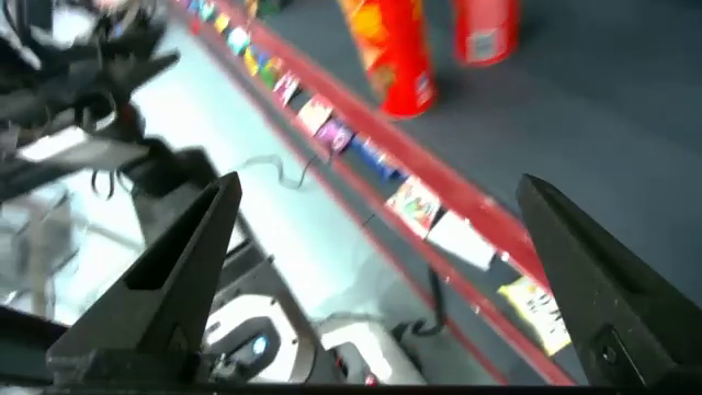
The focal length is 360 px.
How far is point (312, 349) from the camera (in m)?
0.413
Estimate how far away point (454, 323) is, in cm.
104.6
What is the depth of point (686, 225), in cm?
26.0
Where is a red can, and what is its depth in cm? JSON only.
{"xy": [486, 17], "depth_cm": 34.0}
